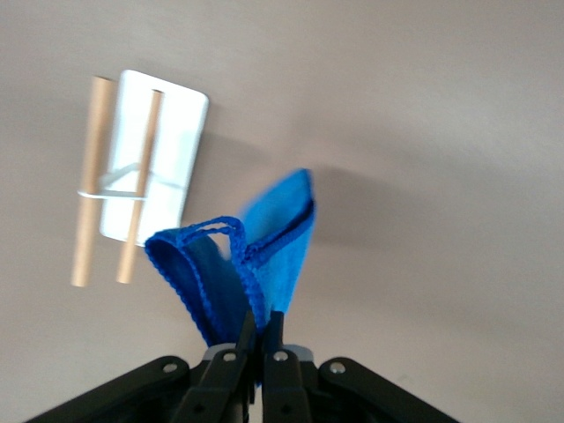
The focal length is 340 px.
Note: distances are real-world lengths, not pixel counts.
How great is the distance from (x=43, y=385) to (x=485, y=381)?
0.802 metres

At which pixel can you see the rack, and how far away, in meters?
(123, 177), 0.446 meters

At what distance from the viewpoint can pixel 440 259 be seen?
1.734 feet

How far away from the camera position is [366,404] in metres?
0.094

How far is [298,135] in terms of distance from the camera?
46.1 cm

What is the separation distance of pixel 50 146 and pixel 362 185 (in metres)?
0.436

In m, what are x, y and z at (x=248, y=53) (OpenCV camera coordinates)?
(-0.046, -0.203, 0.425)

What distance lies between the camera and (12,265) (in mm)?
530

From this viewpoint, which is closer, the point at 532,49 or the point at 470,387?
the point at 532,49

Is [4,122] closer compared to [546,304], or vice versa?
[4,122]

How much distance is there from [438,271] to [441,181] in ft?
0.483

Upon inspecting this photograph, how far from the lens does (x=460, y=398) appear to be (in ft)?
2.068

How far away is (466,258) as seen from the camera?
0.528 metres

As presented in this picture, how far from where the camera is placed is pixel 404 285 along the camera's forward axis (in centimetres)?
54.4

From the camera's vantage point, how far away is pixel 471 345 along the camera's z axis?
58.7 cm

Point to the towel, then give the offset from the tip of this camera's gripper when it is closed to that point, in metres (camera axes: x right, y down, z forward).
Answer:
[263,250], offset (-0.002, -0.040, 0.046)

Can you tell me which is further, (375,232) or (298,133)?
(375,232)

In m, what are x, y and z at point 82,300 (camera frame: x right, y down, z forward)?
(-0.330, 0.138, 0.553)

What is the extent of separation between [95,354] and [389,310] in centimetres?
51.1
